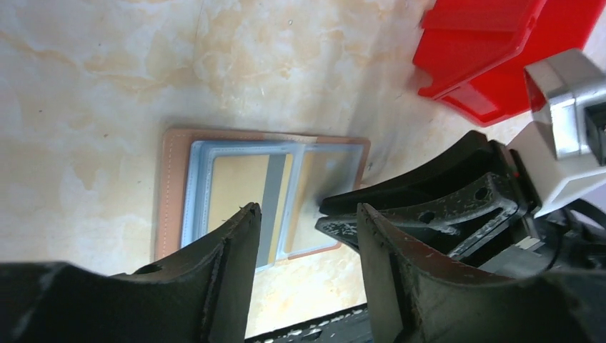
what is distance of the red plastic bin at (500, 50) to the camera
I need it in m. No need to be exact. 0.19
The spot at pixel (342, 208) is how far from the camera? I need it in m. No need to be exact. 0.23
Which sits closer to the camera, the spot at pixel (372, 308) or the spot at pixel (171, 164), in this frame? spot at pixel (372, 308)
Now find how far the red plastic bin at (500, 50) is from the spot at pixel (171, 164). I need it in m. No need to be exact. 0.21
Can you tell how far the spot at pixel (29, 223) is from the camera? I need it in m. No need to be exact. 0.14
